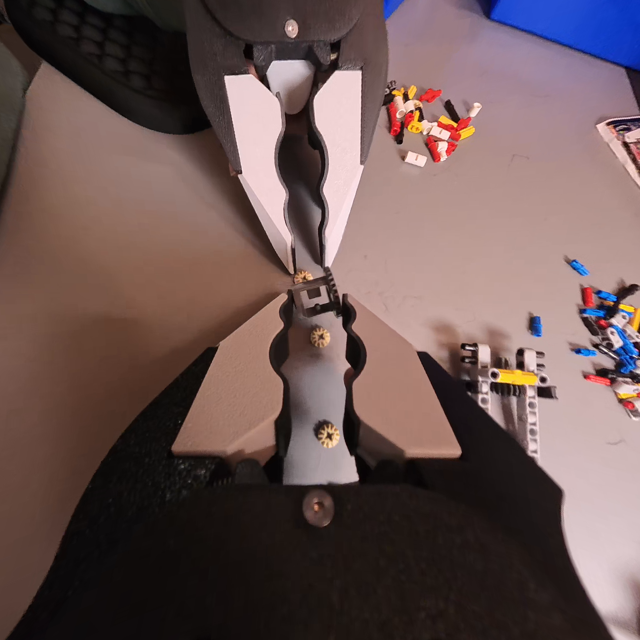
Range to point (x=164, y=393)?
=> 3.0 inches
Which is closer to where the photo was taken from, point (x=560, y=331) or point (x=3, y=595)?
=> point (x=3, y=595)
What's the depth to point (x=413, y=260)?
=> 7.9 inches
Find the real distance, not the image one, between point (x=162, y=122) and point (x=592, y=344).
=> 14.1 inches
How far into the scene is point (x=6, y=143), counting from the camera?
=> 6.9 inches
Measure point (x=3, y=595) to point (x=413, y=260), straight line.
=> 11.2 inches
